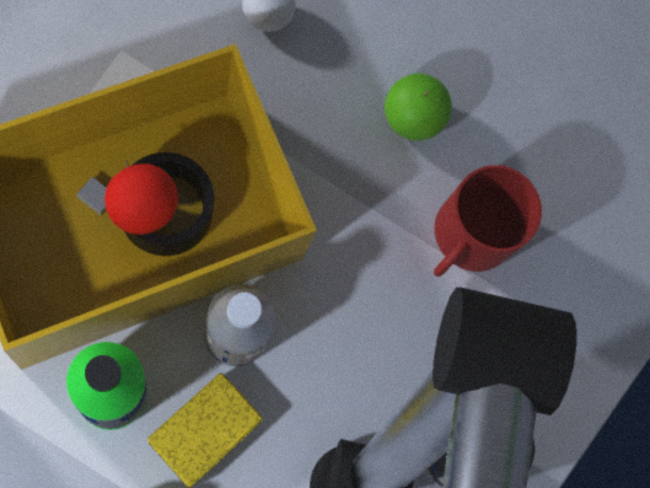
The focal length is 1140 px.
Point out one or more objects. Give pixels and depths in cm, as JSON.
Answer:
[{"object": "sponge", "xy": [204, 429], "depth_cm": 108.5}, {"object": "mug", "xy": [488, 218], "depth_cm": 121.1}]

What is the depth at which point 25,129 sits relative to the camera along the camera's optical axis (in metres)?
1.070

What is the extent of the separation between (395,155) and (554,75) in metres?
0.208

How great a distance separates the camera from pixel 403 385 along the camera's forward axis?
1160 millimetres

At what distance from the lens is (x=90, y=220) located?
1.156 m

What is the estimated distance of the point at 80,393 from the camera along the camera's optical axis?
0.993m

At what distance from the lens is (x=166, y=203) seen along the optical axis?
106.5cm

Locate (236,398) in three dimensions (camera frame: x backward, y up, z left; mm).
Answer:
(-1096, -148, 85)

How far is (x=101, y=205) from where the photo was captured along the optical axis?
1146mm

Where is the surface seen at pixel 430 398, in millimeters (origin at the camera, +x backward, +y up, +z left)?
(-722, -98, -67)

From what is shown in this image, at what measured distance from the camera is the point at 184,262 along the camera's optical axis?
1.159 meters

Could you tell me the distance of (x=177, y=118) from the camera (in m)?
1.195

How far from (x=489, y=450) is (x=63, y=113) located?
0.607 meters
